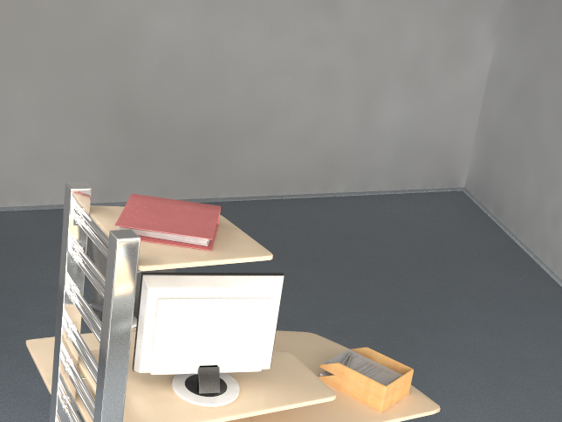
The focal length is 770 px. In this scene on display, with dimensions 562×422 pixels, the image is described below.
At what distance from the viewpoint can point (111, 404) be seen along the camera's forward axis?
7.90 ft

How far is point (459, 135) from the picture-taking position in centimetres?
927

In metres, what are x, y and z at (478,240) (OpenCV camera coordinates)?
(1.93, 0.28, 7.81)

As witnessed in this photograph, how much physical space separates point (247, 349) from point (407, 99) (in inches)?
247

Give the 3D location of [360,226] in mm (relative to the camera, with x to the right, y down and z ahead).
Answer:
(776, 150, 7689)

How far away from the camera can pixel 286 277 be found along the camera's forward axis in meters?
6.21

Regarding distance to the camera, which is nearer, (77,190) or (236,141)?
(77,190)

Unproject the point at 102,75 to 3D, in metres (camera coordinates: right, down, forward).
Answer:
(-1.59, -1.20, 6.74)

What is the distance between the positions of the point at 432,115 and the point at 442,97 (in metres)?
0.23

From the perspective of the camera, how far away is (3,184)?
21.7 ft

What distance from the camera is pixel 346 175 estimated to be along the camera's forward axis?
8.59 m

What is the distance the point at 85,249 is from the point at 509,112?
6.67 m

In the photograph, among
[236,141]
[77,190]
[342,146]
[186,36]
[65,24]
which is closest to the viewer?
[77,190]

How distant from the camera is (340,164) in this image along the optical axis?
8.49 meters

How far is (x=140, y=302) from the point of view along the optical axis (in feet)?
8.77

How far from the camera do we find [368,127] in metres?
8.52

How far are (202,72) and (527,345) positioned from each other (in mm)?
3694

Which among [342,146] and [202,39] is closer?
[202,39]

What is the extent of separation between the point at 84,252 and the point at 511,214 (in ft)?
20.7

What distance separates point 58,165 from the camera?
6.81 meters

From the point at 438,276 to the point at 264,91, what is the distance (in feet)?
8.15

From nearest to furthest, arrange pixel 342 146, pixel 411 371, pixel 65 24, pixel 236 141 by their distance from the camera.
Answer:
pixel 411 371, pixel 65 24, pixel 236 141, pixel 342 146

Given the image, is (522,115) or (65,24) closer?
(65,24)
